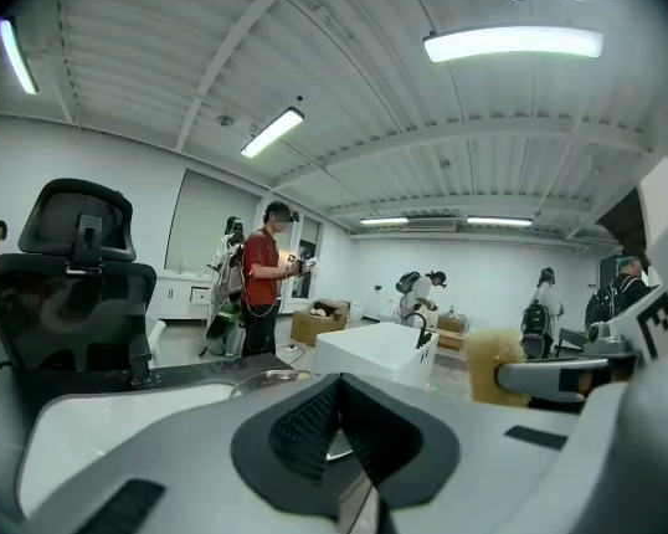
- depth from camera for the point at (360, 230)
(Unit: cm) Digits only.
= 556.1
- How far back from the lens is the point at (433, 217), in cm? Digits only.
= 386.4
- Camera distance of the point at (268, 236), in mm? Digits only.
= 1421
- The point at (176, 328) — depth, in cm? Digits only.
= 218.2
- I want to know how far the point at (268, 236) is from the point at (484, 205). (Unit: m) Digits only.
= 3.446
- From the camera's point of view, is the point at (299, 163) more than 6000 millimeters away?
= nope
